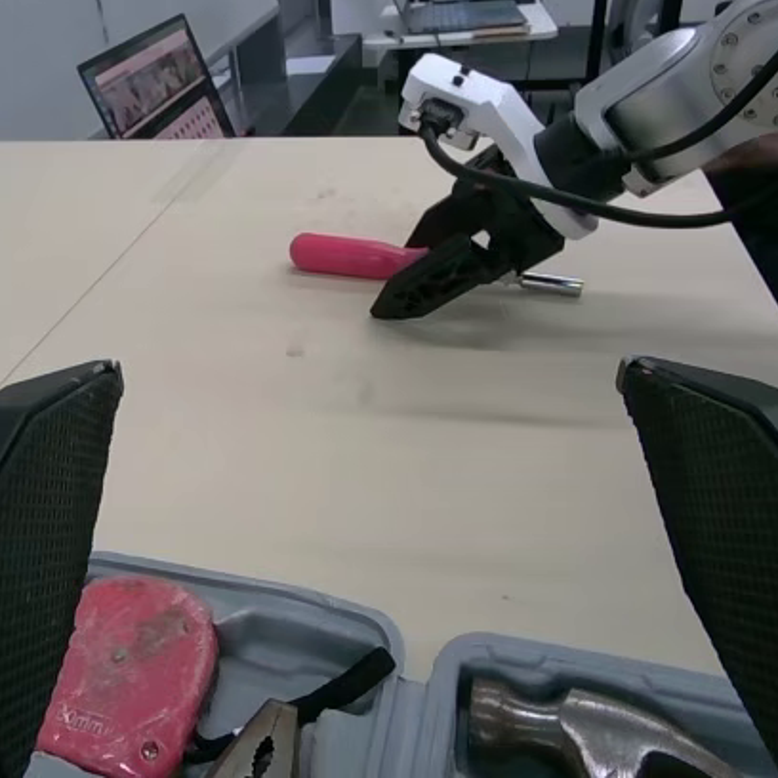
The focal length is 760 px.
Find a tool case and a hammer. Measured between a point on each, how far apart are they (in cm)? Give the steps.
Tool case: at (288, 639), depth ≈ 22.9 cm
Hammer: at (607, 738), depth ≈ 19.6 cm
Difference across the image ≈ 8.6 cm
Depth difference = 22.9 - 19.6 = 3.3 cm
Distance = √(difference across the image² + depth difference²) = √(8.6² + 3.3²) = 9.2 cm
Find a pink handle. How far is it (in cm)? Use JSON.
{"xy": [330, 254], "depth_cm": 45.4}
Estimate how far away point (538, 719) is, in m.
0.20
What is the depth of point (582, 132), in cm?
34.7
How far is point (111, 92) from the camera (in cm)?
97.4
